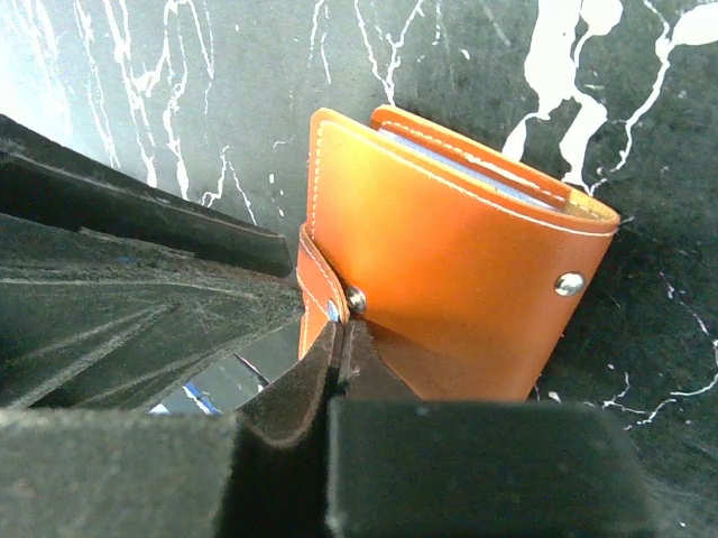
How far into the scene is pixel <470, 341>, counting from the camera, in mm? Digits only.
125
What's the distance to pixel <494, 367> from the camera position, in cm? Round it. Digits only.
13
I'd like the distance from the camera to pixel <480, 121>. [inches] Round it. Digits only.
5
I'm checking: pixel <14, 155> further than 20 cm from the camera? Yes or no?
no
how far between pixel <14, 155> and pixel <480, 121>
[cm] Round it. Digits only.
10
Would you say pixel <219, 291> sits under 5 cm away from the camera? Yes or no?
no
